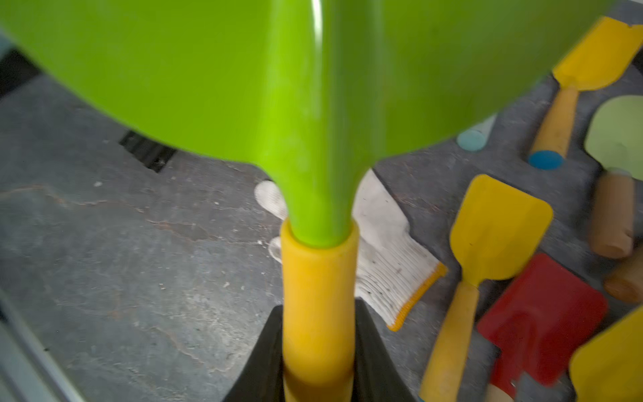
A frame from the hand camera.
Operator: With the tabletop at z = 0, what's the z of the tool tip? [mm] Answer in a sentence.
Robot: The fingertips are 149 mm off the tabletop.
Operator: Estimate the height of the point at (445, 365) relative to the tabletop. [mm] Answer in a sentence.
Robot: Measured up from the tabletop, the point at (445, 365) is at 24 mm.
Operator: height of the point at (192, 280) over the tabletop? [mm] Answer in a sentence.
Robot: Relative to the tabletop, the height of the point at (192, 280) is 0 mm.
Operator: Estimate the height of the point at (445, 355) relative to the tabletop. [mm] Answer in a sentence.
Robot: Relative to the tabletop, the height of the point at (445, 355) is 22 mm.
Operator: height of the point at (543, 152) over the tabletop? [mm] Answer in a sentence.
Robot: Relative to the tabletop, the height of the point at (543, 152) is 26 mm.
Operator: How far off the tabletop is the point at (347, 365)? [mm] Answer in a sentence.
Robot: Relative to the tabletop, the height of the point at (347, 365) is 176 mm.
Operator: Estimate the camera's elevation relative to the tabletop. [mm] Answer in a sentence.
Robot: The camera is 254 mm above the tabletop.
